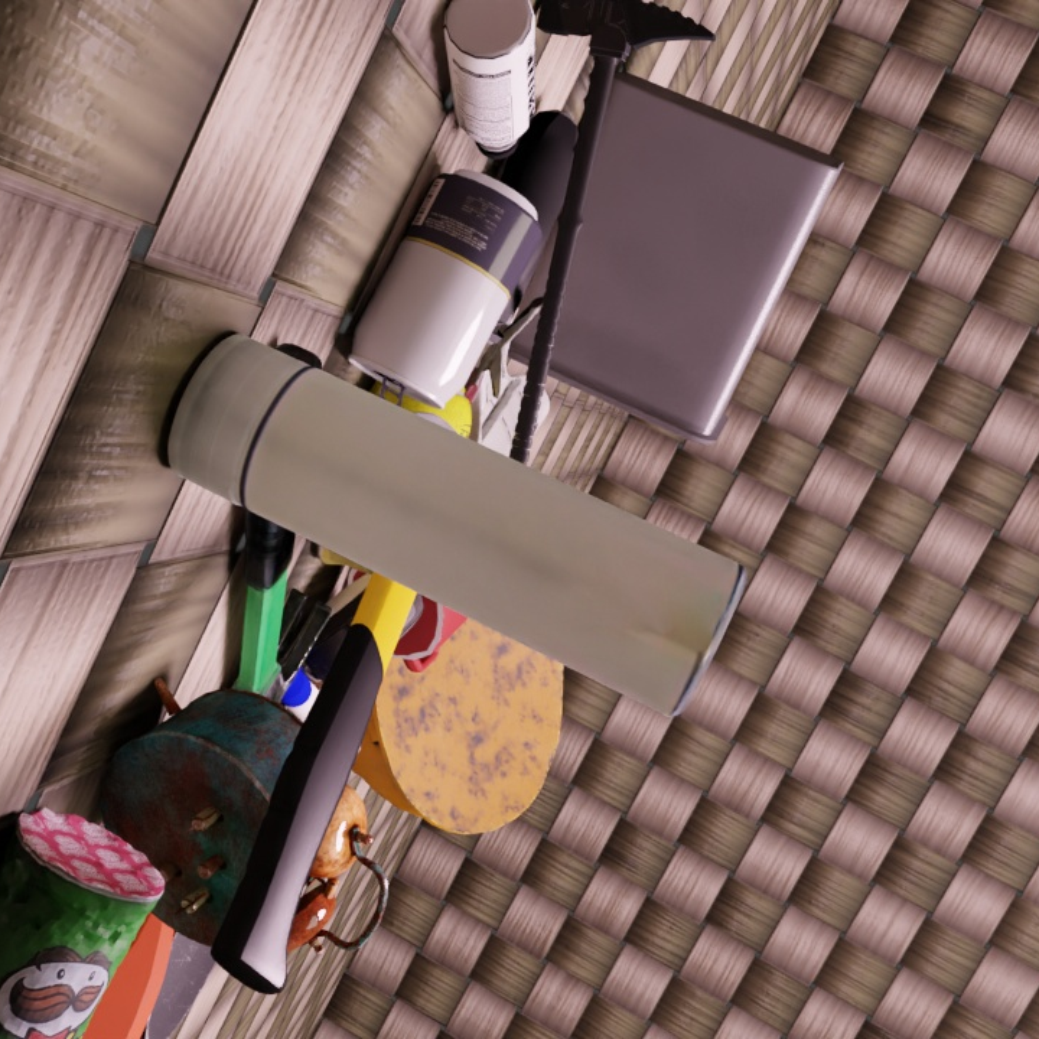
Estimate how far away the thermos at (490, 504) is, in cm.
53.0
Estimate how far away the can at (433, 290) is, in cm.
69.8
